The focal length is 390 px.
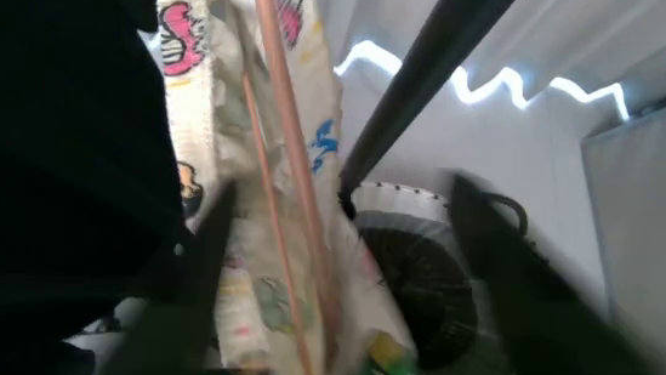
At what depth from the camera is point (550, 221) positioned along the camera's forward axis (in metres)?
1.24

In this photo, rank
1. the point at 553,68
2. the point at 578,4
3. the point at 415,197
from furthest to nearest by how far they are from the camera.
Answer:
the point at 553,68 > the point at 578,4 > the point at 415,197

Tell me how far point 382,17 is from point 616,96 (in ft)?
2.75

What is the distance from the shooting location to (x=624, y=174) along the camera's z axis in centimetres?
118.2

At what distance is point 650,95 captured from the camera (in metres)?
1.24

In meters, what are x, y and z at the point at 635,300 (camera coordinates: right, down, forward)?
(0.843, 0.316, 1.116)

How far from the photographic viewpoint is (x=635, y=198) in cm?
114.4

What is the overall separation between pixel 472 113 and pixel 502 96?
130mm

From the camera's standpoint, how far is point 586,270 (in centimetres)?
120.6

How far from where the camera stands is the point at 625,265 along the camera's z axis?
114.7 centimetres

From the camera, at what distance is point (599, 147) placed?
126.5cm

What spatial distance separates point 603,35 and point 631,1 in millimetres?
125

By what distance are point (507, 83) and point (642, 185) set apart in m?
0.49

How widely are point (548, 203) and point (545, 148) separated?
18.2 centimetres

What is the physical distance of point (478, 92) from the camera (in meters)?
1.31

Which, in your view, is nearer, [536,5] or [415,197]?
[415,197]

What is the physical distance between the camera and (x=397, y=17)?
1.16 meters

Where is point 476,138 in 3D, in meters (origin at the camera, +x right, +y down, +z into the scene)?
(0.456, -0.154, 1.271)

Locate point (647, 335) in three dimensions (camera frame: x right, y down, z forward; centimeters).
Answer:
(84.7, 40.0, 107.7)

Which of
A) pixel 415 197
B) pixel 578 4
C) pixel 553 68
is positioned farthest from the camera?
pixel 553 68

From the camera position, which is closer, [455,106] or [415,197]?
[415,197]

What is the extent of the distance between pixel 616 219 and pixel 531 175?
26.0cm
